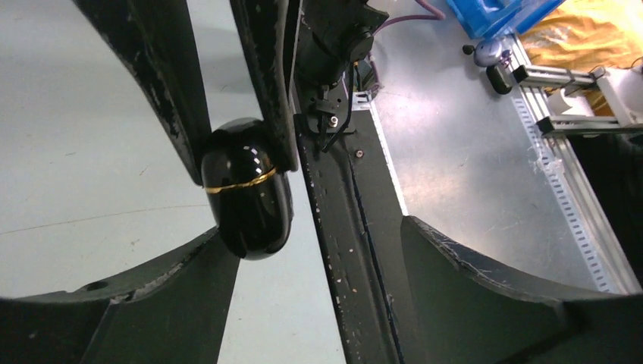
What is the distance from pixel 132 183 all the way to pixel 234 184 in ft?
0.927

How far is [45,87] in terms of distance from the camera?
1.059ft

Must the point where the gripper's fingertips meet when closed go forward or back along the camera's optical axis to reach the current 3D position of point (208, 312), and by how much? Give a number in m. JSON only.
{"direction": "back", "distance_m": 0.042}

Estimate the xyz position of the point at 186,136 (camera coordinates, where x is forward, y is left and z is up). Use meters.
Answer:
(0.096, 0.041, 0.013)

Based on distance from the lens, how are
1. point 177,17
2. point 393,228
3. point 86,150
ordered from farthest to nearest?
point 393,228 > point 86,150 > point 177,17

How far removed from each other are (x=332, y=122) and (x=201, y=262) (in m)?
0.344

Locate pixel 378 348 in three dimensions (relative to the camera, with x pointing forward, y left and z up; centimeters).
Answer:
(35.4, -6.0, -18.1)

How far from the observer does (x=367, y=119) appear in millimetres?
465

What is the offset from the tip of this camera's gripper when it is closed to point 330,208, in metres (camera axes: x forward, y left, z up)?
(0.245, -0.009, -0.013)

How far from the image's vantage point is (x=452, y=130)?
1.741 ft

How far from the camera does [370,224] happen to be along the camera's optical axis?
40.4 centimetres

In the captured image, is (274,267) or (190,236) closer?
(190,236)

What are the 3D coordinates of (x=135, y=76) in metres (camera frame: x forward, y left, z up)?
(0.084, 0.049, 0.027)

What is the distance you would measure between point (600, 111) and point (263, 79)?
0.949 metres

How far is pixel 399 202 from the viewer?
17.17 inches

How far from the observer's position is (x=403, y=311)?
1.242 feet

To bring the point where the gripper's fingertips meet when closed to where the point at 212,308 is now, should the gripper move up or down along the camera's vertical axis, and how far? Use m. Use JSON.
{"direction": "down", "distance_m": 0.024}

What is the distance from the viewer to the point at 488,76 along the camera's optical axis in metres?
0.625

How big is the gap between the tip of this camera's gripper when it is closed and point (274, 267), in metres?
0.216

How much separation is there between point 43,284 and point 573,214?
746mm

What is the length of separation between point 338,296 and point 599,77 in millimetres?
826

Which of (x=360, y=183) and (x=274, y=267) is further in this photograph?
(x=360, y=183)

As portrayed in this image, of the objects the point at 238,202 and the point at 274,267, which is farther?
the point at 274,267

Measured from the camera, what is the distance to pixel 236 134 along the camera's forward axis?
3.82 inches

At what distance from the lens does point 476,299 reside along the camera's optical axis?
74 millimetres

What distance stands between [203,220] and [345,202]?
0.166 metres

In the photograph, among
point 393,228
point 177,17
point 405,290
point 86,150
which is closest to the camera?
point 177,17
